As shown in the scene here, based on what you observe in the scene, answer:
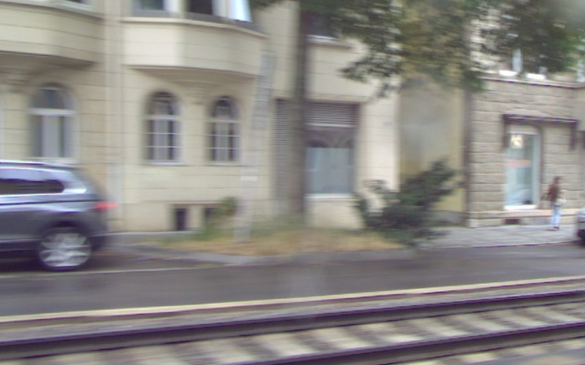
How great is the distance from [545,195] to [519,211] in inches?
52.0

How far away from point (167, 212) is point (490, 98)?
11047 millimetres

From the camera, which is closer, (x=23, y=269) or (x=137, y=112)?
(x=23, y=269)

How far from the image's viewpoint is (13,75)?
14.5 metres

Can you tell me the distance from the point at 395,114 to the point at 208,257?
1361 centimetres

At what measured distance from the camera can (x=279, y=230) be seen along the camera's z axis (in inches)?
503

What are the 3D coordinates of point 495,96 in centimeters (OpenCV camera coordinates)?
(642, -259, 2190)

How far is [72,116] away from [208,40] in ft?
11.6

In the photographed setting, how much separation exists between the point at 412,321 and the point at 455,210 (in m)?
14.5

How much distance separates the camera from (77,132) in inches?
606

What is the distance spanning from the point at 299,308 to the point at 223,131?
32.7 ft

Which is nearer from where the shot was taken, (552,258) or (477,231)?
(552,258)

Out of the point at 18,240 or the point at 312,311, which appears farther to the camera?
the point at 18,240

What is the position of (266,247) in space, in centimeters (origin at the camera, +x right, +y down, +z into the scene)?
(-48, 115, 1260)

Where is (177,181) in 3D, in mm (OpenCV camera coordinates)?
(-2763, -37, 16598)

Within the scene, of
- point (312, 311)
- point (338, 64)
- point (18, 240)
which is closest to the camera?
point (312, 311)

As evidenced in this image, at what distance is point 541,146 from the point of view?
909 inches

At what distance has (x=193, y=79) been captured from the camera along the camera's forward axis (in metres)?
16.5

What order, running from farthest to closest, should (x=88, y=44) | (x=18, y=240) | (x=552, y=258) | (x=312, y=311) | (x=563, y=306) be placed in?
(x=88, y=44) → (x=552, y=258) → (x=18, y=240) → (x=563, y=306) → (x=312, y=311)

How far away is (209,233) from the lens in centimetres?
1302

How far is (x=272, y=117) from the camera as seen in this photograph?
59.7 ft

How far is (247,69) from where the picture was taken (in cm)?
1726

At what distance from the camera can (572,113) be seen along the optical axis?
23.7m
